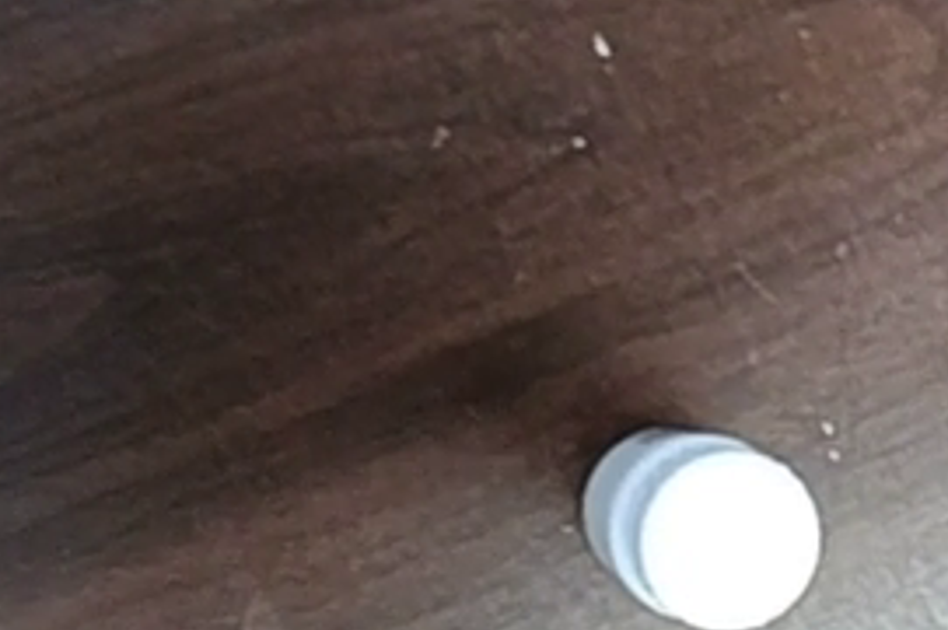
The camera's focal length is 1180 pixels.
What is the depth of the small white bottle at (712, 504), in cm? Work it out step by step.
Real size ≈ 2.9 cm
Edge pixels: (660, 609), (743, 443)
Size in pixels = √((743 − 660)² + (609 − 443)²) = 186 px
Distance = focal length × real size ÷ size in pixels = 1180 × 2.9 ÷ 186 = 18.4 cm
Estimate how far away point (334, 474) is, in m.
0.226
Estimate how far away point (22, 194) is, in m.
0.230
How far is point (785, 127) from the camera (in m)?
0.251
